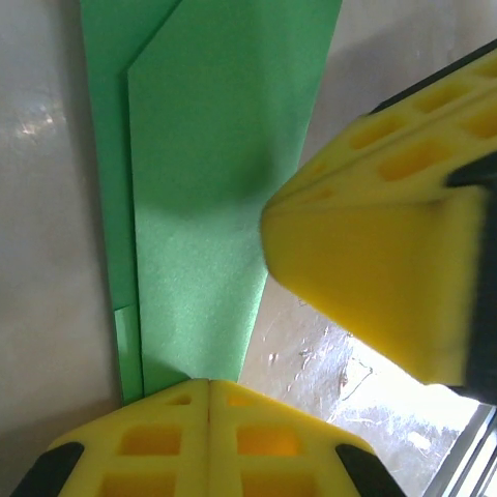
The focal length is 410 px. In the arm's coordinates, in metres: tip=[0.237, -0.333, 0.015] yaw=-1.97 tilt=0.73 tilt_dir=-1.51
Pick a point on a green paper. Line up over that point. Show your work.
Green paper: at (225, 82)
Where the gripper would land: (202, 396)
Gap right in the image ≈ 0.000 m
Gap up in the image ≈ 0.069 m
Image right, in the arm's axes = (cos(yaw), sin(yaw)) = (cos(-1.97), sin(-1.97)) = (-0.389, -0.921)
Image up, in the arm's axes = (-sin(yaw), cos(yaw)) = (0.921, -0.389)
Move = gap right × image right + gap up × image up = 0.000 × (-0.389, -0.921) + 0.069 × (0.921, -0.389) = (0.064, -0.027) m
Goal = tip + move = (0.237, -0.333) + (0.064, -0.027) = (0.301, -0.360) m
Length of the move = √(0.064² + (-0.027)²) = 0.069 m
Already lined up (within 0.02 m)? 0.069 ≥ 0.02, so no
